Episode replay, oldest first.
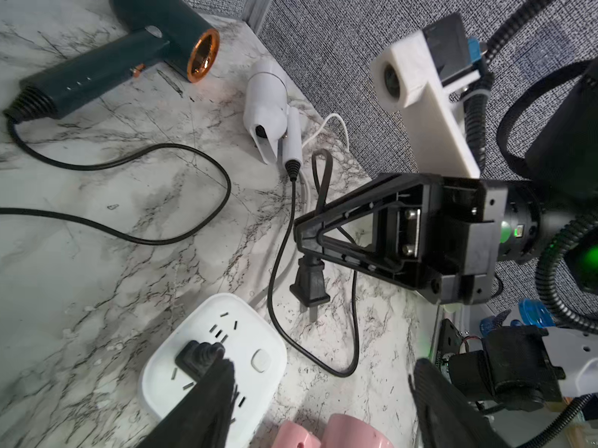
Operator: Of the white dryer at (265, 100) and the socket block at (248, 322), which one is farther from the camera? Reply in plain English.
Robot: It's the white dryer.
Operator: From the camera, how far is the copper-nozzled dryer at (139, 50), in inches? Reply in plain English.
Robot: About 12.0 inches.
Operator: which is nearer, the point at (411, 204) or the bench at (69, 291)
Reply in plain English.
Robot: The point at (411, 204) is the nearer one.
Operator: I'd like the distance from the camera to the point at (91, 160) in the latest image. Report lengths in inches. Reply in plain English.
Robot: Looks like 10.1 inches.
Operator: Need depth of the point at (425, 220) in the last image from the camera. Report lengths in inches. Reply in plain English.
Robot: Approximately 5.1 inches.
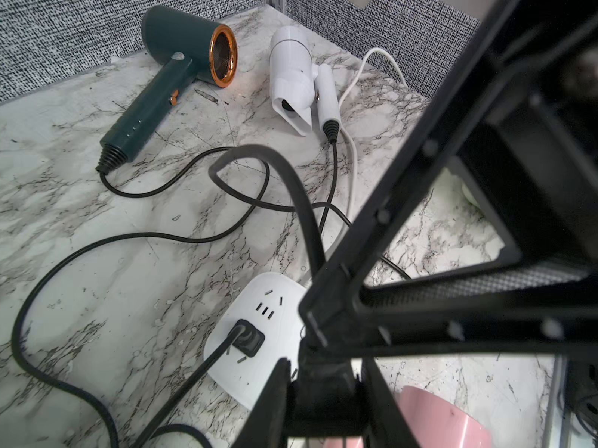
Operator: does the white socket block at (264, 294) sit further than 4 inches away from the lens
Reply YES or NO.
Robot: YES.
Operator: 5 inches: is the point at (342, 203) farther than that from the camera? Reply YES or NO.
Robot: YES.
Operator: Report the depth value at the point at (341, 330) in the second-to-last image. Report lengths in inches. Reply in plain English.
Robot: I'd estimate 12.5 inches.
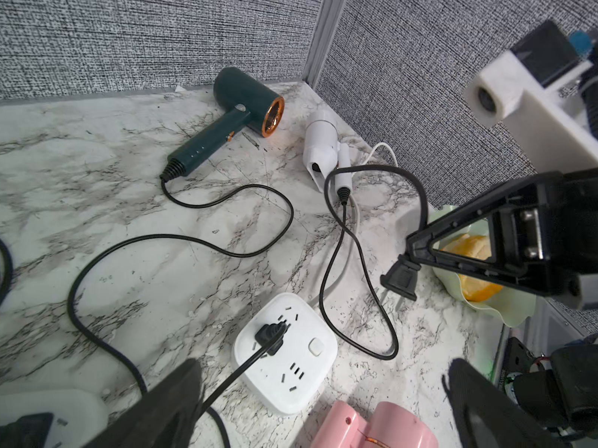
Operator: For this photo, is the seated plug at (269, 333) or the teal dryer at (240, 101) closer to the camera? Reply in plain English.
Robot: The seated plug, I think.
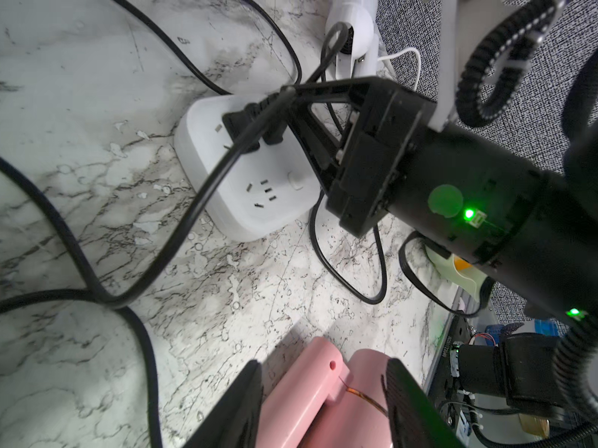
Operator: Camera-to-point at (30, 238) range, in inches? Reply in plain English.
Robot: Roughly 5.0 inches from the viewpoint.
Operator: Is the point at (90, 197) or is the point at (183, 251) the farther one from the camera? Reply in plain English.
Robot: Probably the point at (183, 251).
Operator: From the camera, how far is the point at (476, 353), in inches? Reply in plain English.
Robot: Approximately 13.1 inches.
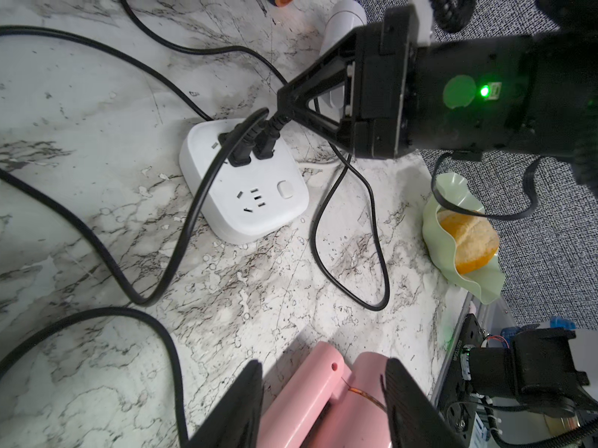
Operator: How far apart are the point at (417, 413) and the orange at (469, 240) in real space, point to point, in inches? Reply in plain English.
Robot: They're about 15.2 inches apart.
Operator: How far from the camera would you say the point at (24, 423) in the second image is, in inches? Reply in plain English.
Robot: Maybe 7.9 inches.
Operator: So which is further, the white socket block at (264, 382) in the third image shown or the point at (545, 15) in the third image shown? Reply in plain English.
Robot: The point at (545, 15) in the third image shown is the more distant one.
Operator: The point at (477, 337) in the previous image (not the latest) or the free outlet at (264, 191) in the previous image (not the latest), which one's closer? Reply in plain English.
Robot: I'd say the free outlet at (264, 191) in the previous image (not the latest).
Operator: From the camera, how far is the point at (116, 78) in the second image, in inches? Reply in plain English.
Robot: Roughly 15.4 inches from the viewpoint.
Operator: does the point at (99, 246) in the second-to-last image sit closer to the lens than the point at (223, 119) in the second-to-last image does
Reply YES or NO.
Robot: YES.
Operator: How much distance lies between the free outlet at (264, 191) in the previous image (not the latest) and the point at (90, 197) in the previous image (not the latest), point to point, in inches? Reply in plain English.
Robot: Approximately 3.8 inches.
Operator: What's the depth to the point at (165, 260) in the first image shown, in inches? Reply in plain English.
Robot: I'd say 9.8 inches.
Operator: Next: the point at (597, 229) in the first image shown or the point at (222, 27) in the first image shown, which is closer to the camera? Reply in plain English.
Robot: The point at (597, 229) in the first image shown, it seems.
